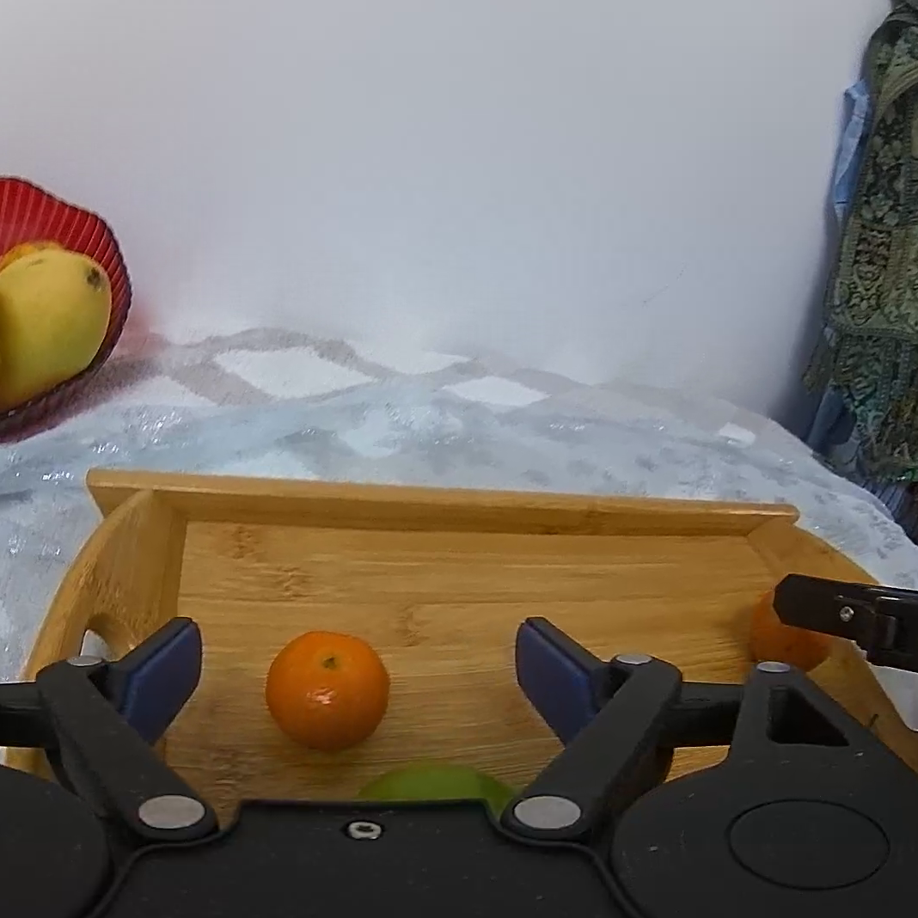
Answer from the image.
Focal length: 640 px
Query: Planning a pinch grasp on the small orange located at (325, 683): how wide is it? Measure in millimetres.
Result: 36
Query: How do the small orange located at (325, 683) and the green fruit located at (420, 780) compare, which is closer to the camera?
Result: green fruit
Query: What is the direct line distance between the wooden tray located at (435, 575) and the small orange located at (325, 683)? Measure in millimetres.
Result: 96
